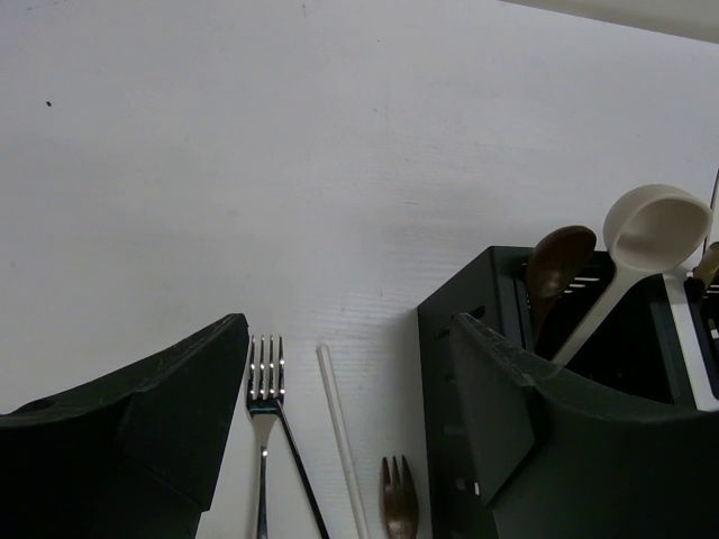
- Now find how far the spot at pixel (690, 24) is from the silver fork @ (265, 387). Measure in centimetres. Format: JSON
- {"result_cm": 64.9}
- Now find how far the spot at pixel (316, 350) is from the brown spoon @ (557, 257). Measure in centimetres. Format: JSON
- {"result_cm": 18.3}
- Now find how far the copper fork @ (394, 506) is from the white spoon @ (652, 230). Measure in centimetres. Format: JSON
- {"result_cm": 23.3}
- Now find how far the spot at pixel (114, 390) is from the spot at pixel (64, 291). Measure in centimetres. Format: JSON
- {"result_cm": 27.6}
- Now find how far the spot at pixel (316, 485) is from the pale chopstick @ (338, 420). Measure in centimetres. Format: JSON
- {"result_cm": 4.5}
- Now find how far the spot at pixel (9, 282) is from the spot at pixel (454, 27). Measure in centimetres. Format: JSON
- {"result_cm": 46.4}
